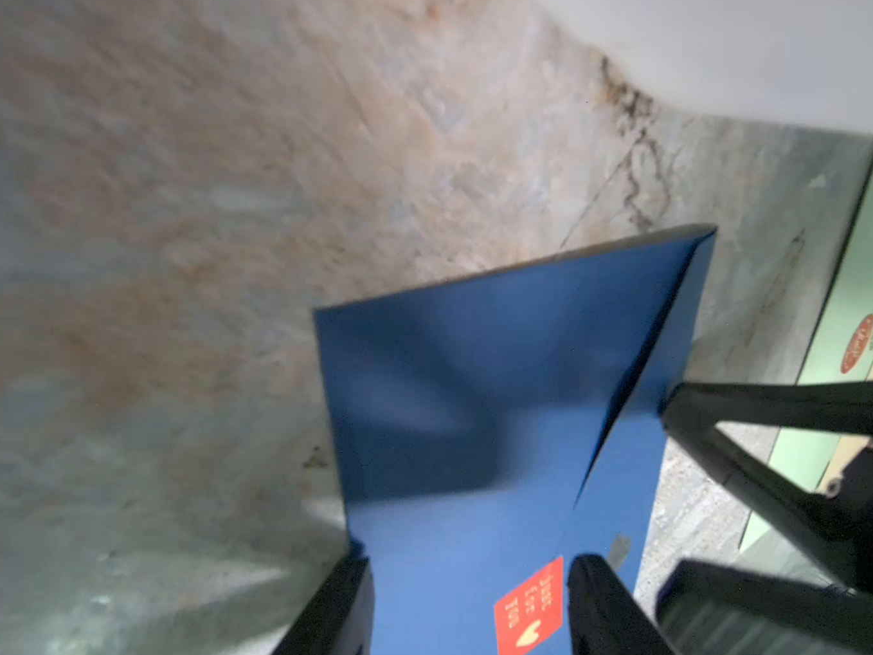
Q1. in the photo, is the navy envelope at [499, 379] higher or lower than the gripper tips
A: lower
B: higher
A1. B

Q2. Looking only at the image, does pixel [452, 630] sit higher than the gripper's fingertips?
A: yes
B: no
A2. B

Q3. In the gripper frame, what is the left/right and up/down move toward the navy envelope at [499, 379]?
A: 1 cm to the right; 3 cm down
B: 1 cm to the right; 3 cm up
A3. B

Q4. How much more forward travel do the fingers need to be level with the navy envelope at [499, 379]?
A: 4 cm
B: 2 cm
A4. B

